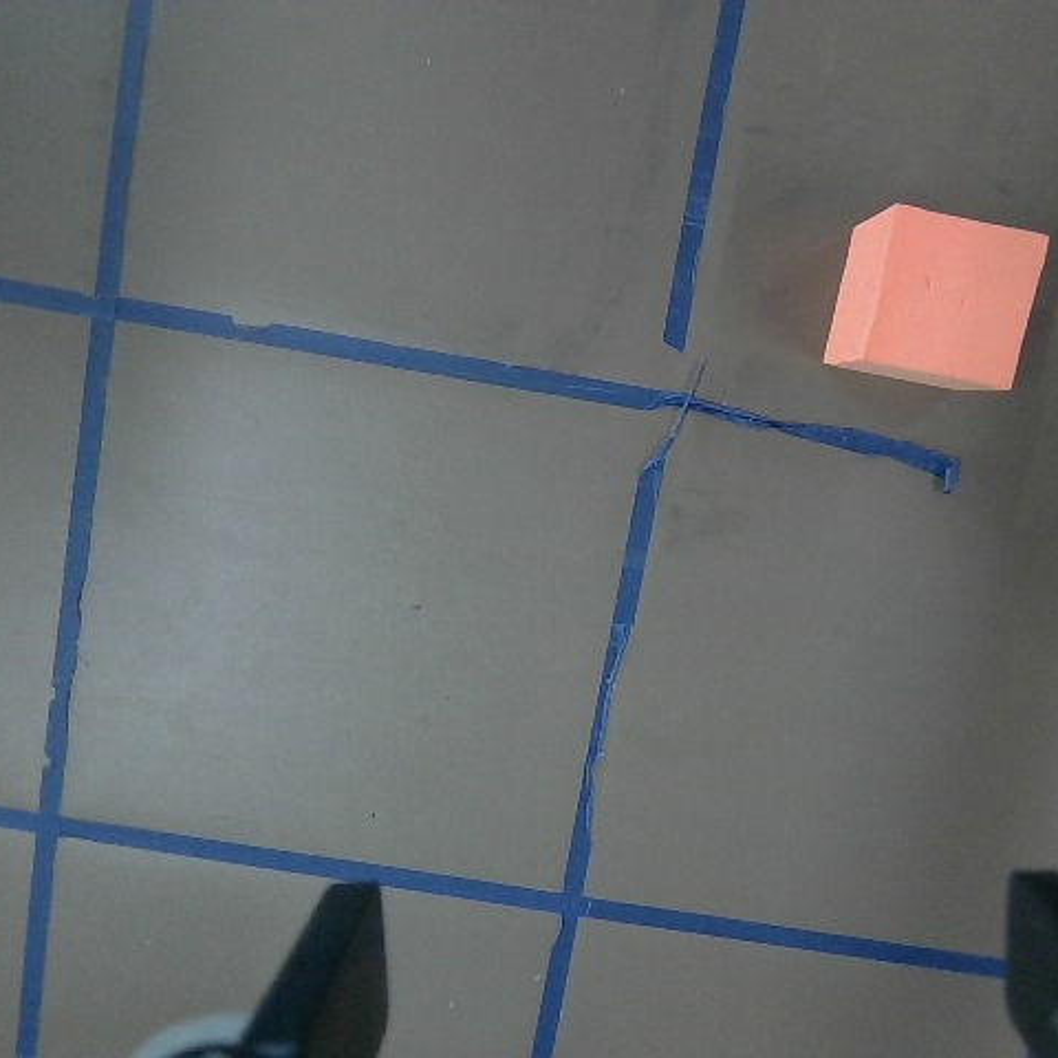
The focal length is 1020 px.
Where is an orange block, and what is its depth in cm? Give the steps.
Pixel: (935, 300)
Endpoints: (840, 279), (1030, 319)
Span in the image = √((1030 − 840)² + (319 − 279)²) = 194 px
Real span ≈ 8.0 cm
Depth = focal length × real span / span in the image = 1020 × 8.0 / 194 = 42.1 cm
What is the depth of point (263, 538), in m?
0.455
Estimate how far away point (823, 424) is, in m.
0.453
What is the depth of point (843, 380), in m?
0.451
